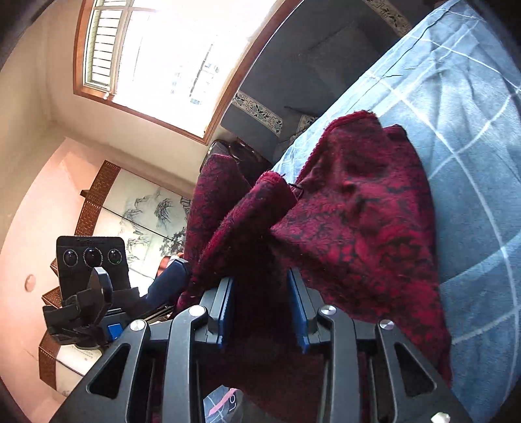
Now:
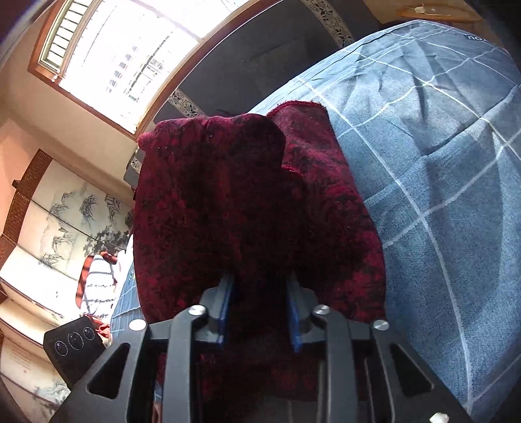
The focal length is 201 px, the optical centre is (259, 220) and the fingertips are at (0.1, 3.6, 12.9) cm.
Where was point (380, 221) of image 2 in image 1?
[476, 302]
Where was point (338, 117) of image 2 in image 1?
[433, 135]
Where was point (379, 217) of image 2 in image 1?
[477, 297]
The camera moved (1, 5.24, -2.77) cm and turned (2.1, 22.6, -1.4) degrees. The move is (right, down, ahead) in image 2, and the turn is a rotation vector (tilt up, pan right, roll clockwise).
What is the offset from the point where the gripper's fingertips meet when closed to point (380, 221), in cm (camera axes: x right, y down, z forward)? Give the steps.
Match in image 1: (476, 302)
Lens distortion: too large to triangulate
Depth by eye ≈ 12.1 cm
Right of the camera ≈ 8.4 cm
Down from the camera ≈ 0.0 cm
From the fingertips = (right, down, depth) − fingertips = (8.4, 0.0, 12.1) − (0.1, 3.6, 12.9) = (8.3, -3.6, -0.8) cm
Between the fingers? no
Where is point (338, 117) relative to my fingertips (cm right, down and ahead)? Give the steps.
Match in image 1: (433, 135)
Lens distortion: large, but it mostly cancels out here
Corrected for the turn = (433, 135) rotated by (-2.1, -22.6, 1.4) degrees = (326, 162)
Parallax in y = 162 − 117 = 45 px
Pixels from centre = 162 − 220 = -58 px
Depth = (focal length × move down − pixels from centre × move ahead) ÷ parallax = (201 × 5.24 − (-58) × (-2.77)) ÷ 45 = (1053.24 − 160.66) ÷ 45 = 892.58 ÷ 45 = 19.8 cm
Right of the camera ≈ 9.2 cm
Down from the camera ≈ -12.1 cm
From the fingertips = (right, down, depth) − fingertips = (9.2, -12.1, 19.8) − (0.1, 3.6, 12.9) = (9.1, -15.7, 6.9) cm
Between the fingers? no
